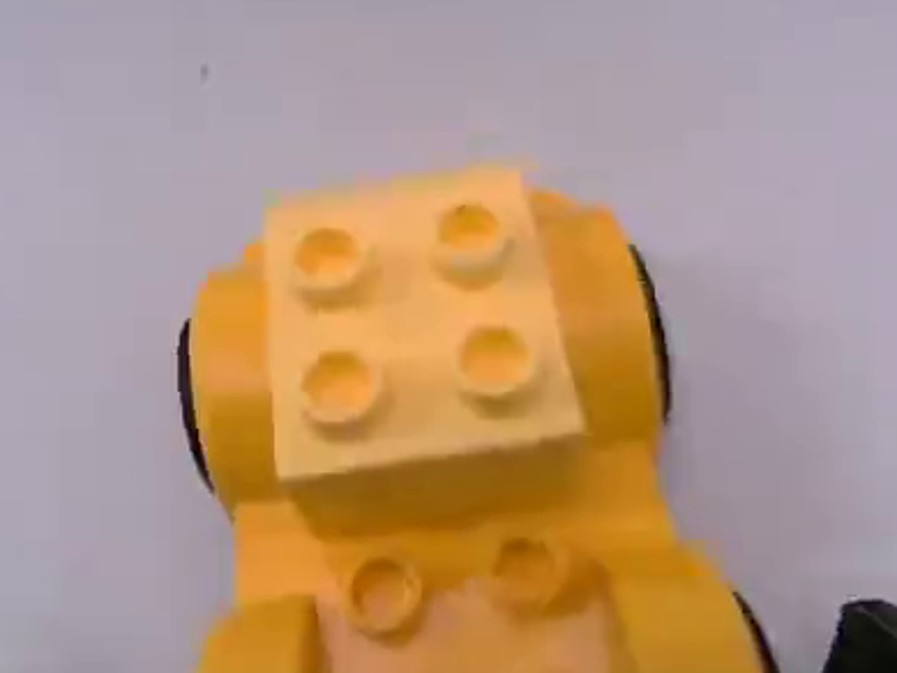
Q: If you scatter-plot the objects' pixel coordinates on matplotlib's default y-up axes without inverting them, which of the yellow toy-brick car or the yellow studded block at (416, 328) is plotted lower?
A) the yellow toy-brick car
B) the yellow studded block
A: B
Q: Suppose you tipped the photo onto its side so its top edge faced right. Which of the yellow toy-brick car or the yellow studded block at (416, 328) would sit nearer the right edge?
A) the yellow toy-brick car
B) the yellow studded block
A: B
